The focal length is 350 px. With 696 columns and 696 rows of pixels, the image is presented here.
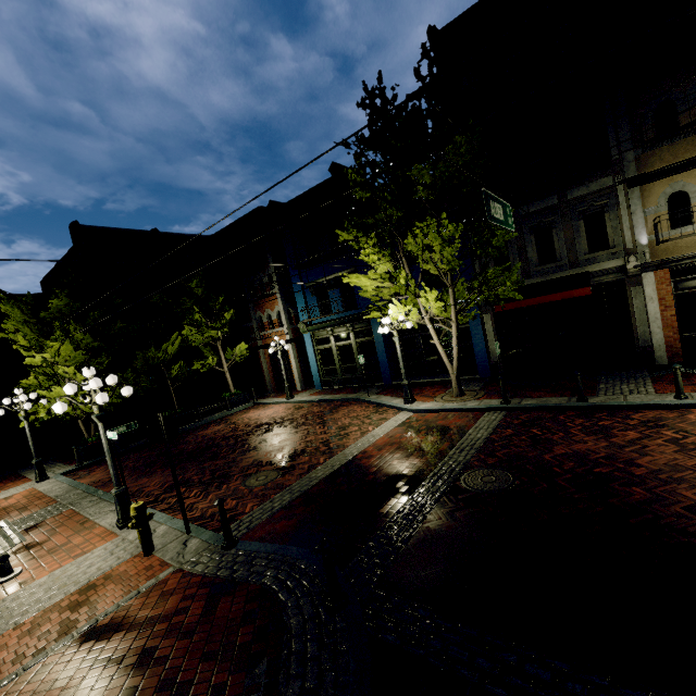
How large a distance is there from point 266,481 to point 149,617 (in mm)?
4284

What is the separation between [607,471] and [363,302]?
13.7m

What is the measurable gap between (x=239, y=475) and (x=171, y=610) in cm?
507

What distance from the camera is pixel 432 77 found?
10.8 metres

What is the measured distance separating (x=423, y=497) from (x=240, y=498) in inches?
175

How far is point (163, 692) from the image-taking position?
374 cm

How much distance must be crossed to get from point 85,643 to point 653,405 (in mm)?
11824

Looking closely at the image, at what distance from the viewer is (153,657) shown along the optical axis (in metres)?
4.19

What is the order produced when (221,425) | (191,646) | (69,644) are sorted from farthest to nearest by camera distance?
(221,425) > (69,644) > (191,646)

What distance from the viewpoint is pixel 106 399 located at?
733cm

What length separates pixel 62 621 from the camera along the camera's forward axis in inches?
204

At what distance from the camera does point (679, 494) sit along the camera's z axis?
5258 millimetres

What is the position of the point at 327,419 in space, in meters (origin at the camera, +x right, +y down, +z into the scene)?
(-0.82, 2.91, 14.20)

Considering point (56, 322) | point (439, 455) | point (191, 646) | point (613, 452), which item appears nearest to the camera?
point (191, 646)

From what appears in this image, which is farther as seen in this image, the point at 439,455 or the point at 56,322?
the point at 56,322

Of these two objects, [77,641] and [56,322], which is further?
[56,322]

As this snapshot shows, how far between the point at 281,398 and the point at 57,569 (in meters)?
14.3

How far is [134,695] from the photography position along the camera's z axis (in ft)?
12.3

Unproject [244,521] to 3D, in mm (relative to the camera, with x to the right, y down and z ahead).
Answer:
(-2158, 3604, 7230)

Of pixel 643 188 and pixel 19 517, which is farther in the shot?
pixel 643 188

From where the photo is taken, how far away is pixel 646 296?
454 inches

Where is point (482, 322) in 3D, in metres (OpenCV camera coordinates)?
(5.79, -1.10, 14.99)

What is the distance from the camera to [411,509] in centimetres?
636
